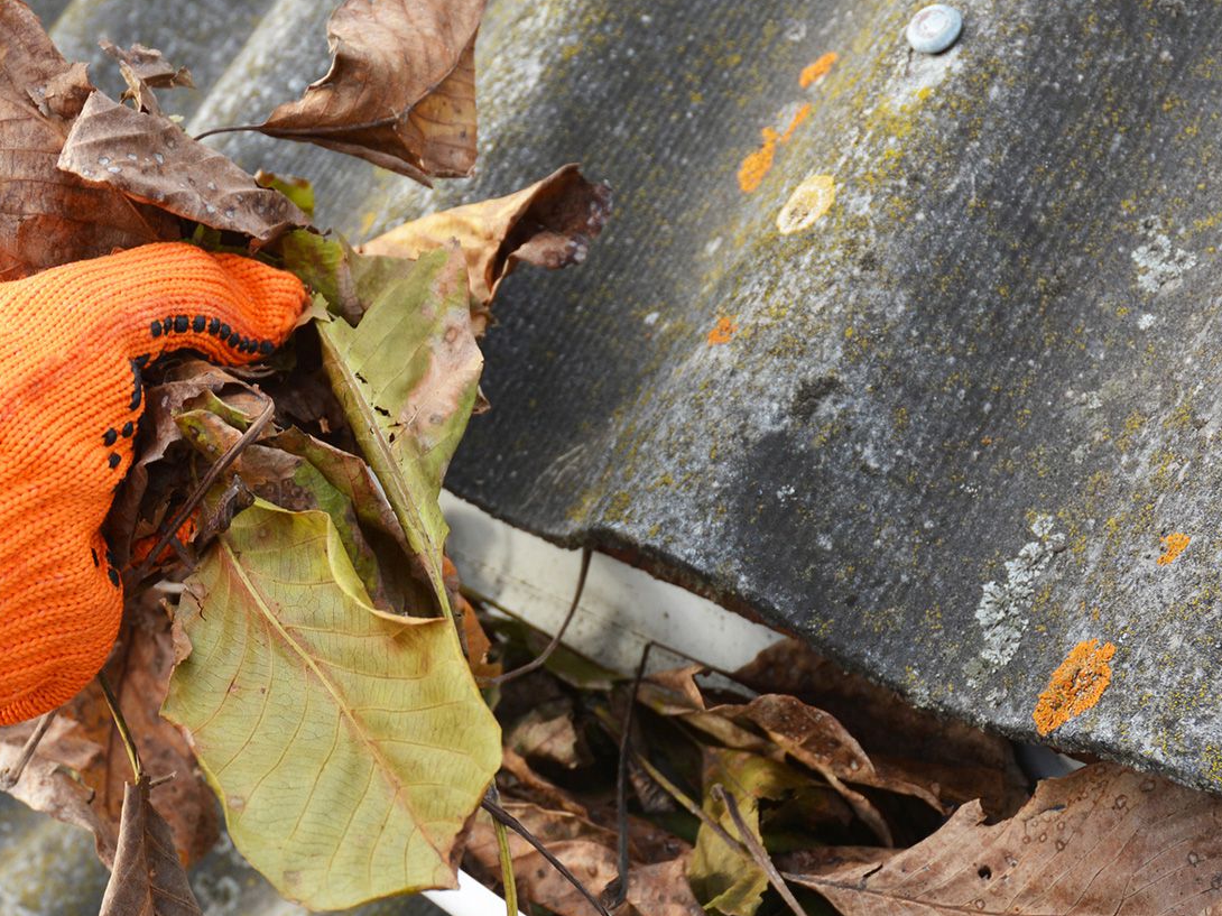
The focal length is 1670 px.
Please estimate how far the dry brown leaf at pixel <1056, 876> lies from the yellow-green leaf at pixel <326, 716>. (in centimeters) No need to be exact. 17 cm
Could you estimate how far the dry brown leaf at pixel <1056, 876> is from the camera (centimeters)? No need to be exact. 39 cm
How far does the camera sit from the yellow-green leaf at pixel <326, 716> (centimeters)? No need to be exact. 37 cm
